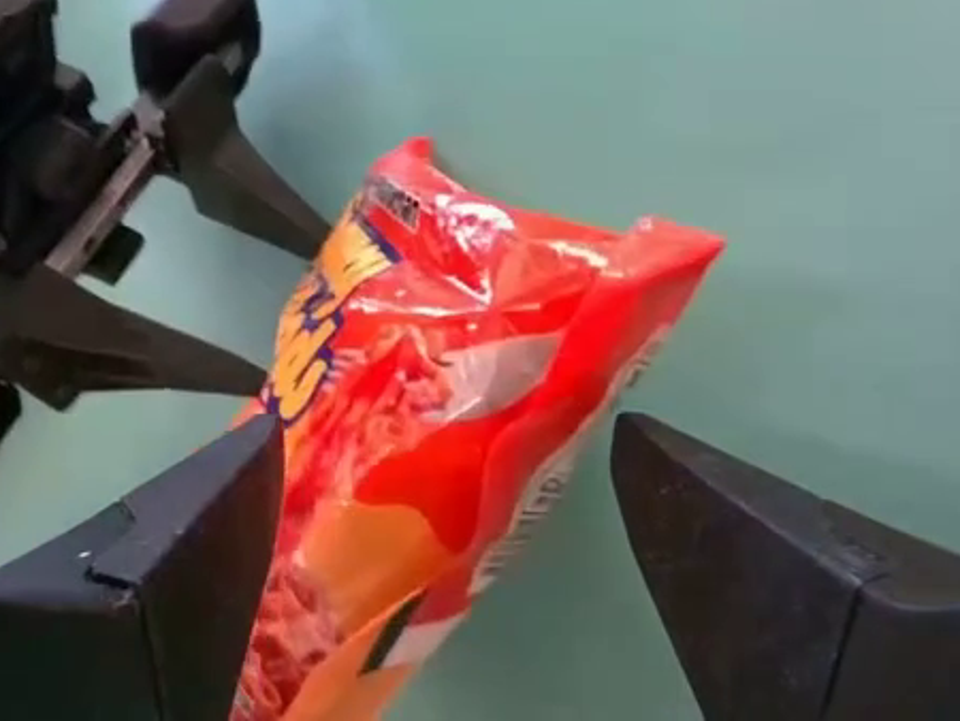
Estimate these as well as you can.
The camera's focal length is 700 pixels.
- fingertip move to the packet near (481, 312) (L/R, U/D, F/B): 0.4 centimeters right / 1.6 centimeters up / 2.1 centimeters forward
